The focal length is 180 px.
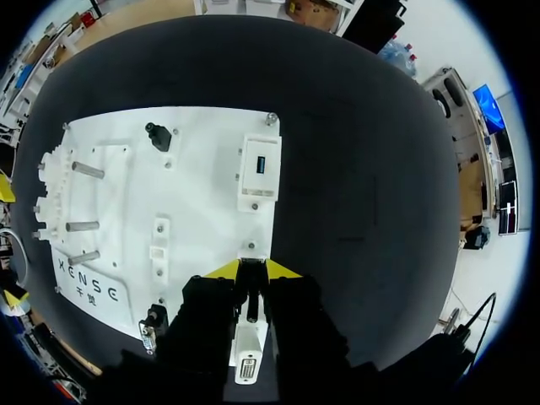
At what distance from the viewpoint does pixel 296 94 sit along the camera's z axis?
6.27 inches

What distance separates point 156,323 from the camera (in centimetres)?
9.7

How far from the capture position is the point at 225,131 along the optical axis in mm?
141

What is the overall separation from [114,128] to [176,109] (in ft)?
0.249

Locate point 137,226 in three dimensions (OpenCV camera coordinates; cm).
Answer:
(-10.5, 2.5, 12.6)

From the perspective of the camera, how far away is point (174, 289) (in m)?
0.124

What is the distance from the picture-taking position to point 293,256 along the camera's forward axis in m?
0.148

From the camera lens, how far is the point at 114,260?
11.8 cm

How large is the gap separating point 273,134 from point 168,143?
88mm

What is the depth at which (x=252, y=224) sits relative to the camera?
136 millimetres

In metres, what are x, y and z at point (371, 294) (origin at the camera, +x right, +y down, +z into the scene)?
(0.130, 0.113, 0.156)

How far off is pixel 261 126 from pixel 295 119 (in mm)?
38

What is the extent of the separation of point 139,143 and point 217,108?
7.9 cm

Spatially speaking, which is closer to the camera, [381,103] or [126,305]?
[126,305]

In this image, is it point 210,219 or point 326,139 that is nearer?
point 210,219

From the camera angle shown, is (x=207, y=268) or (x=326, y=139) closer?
(x=207, y=268)

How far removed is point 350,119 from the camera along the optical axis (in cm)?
16.5

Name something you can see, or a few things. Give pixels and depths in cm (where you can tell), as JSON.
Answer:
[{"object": "board", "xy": [203, 194], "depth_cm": 13.4}, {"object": "blue port", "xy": [259, 169], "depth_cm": 11.9}, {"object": "narrow dark plug", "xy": [251, 296]}]
